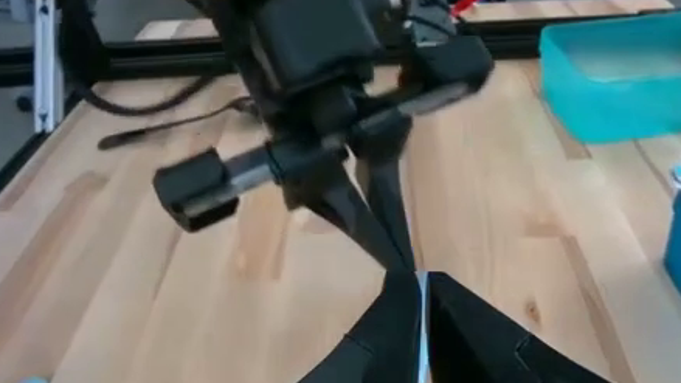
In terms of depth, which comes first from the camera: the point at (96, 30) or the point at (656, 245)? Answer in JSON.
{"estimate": "point at (656, 245)"}

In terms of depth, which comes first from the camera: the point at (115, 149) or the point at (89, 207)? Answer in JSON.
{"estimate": "point at (89, 207)"}

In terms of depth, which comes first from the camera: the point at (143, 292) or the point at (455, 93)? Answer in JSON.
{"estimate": "point at (455, 93)"}

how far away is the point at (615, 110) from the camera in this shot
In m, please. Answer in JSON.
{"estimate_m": 0.428}

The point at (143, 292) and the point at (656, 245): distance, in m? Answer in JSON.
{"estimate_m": 0.374}

